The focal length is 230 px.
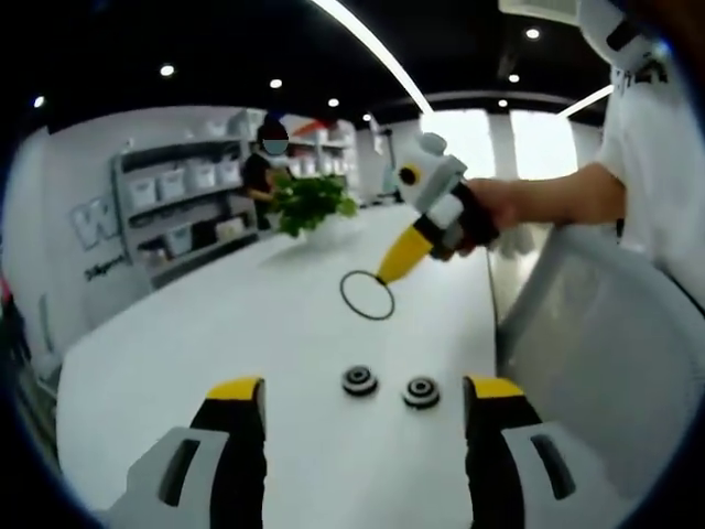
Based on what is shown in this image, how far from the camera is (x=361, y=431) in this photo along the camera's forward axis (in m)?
0.207

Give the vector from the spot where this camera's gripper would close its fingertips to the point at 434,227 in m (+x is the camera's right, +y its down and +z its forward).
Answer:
(0.060, -0.096, 0.073)

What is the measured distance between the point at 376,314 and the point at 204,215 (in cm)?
265.4

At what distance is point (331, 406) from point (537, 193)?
1.167 ft

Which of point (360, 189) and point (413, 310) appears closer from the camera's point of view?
point (413, 310)

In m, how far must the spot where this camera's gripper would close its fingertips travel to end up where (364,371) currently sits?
0.164

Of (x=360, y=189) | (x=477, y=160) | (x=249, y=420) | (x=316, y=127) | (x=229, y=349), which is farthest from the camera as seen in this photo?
(x=360, y=189)

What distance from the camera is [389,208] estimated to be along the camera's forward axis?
5.788 ft

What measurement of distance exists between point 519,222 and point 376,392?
0.273m

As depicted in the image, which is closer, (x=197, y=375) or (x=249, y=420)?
(x=249, y=420)

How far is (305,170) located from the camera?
328.1 centimetres

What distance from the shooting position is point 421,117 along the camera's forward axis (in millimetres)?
4295

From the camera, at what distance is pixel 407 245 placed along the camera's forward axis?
18.3 centimetres

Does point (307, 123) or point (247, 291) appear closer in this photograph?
point (247, 291)

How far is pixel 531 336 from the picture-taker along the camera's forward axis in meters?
0.241

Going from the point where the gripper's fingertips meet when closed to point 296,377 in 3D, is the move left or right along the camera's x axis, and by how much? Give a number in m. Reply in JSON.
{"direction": "left", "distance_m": 0.090}

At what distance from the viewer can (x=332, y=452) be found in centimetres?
18.5

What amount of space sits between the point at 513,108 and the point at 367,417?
5.709 metres

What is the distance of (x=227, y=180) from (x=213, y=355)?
219.7 centimetres

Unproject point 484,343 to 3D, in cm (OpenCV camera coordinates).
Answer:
(18.3, 10.4, 29.8)

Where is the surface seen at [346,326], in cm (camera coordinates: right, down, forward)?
(-2.2, 9.5, 40.0)

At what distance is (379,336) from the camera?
0.361 meters

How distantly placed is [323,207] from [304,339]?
568 millimetres

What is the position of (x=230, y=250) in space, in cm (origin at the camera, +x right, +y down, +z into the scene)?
(-154.6, -25.9, 253.0)

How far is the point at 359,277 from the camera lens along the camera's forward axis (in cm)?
60.0

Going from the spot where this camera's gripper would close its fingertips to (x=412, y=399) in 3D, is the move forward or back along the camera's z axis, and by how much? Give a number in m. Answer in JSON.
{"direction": "forward", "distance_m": 0.106}

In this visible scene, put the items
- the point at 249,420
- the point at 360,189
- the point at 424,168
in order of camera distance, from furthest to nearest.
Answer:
the point at 360,189 → the point at 424,168 → the point at 249,420
